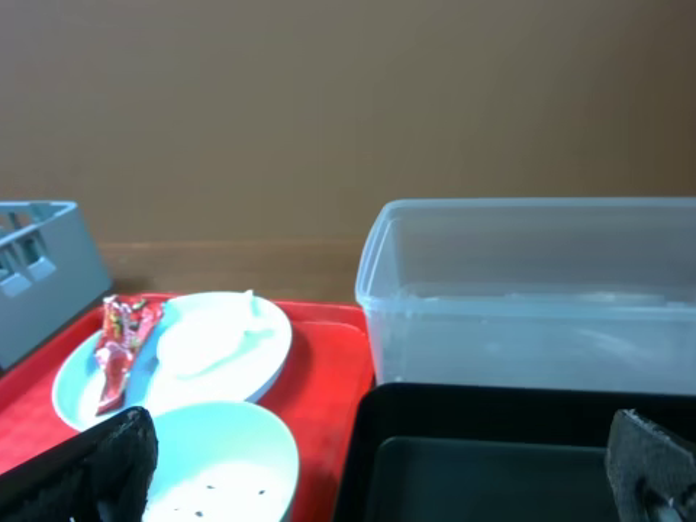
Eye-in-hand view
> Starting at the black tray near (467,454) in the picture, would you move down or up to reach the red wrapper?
Up
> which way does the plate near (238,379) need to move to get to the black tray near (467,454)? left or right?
Right
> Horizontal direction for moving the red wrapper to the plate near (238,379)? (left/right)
Right
